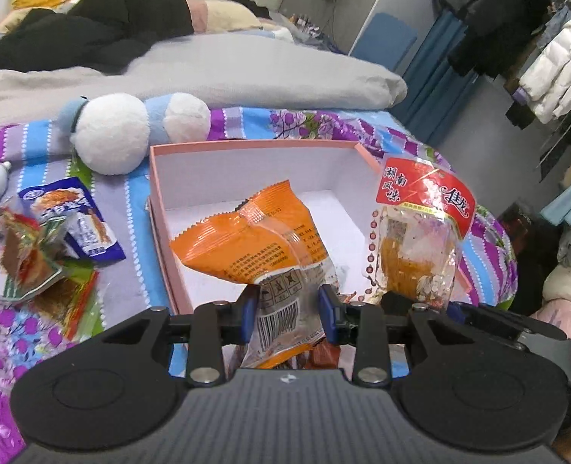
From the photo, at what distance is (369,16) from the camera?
143.7 centimetres

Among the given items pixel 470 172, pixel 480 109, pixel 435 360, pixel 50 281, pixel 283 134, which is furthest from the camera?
pixel 470 172

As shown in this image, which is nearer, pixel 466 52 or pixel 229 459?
pixel 229 459

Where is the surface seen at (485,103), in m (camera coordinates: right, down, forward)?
(1.600, -1.015, 1.684)

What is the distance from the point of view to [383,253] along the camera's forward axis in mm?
208

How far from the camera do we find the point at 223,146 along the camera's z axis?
349mm

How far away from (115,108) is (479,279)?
78.1 cm

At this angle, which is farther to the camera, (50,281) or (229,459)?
(50,281)

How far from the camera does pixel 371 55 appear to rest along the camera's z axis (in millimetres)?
1555

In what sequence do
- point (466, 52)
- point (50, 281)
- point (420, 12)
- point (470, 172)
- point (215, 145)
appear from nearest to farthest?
point (50, 281), point (215, 145), point (466, 52), point (420, 12), point (470, 172)

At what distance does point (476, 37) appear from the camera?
88.4cm

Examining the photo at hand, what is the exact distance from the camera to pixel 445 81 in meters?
1.820

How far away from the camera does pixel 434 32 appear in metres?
1.691

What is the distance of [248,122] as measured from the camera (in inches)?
21.49

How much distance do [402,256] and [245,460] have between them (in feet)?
0.612

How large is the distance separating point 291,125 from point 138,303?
1.525ft

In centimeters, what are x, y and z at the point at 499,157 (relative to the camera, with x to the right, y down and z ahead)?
(169.4, -58.3, 172.8)

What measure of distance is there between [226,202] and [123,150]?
18.1 centimetres

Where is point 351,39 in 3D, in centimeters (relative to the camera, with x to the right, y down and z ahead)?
(45.8, -134.7, 162.0)

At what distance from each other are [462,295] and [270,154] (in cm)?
33.3

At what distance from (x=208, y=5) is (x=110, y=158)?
91.6cm

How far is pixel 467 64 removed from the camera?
1.095m

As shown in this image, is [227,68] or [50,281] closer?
[50,281]
